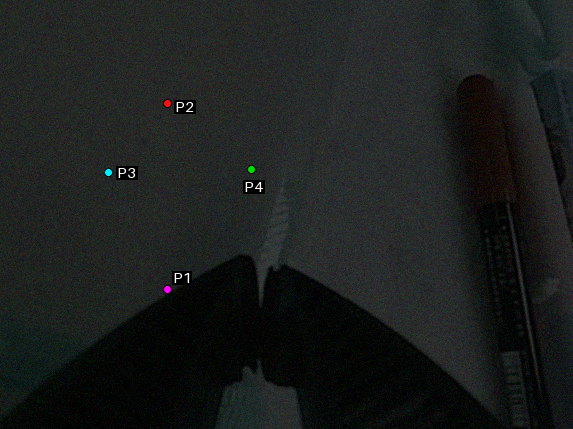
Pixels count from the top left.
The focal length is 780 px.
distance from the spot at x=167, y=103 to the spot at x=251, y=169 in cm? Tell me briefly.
~2.8 centimetres
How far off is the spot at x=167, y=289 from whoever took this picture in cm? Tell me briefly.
Depth: 19.1 centimetres.
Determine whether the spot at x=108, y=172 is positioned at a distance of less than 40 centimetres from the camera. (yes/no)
Yes.
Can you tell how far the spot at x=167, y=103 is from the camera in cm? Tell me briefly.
The camera is 20.6 centimetres from the spot at x=167, y=103.
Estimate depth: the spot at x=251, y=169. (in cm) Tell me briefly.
Estimated at 21.0 centimetres.
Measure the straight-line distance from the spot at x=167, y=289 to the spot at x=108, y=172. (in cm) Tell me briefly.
It's about 3.2 centimetres.
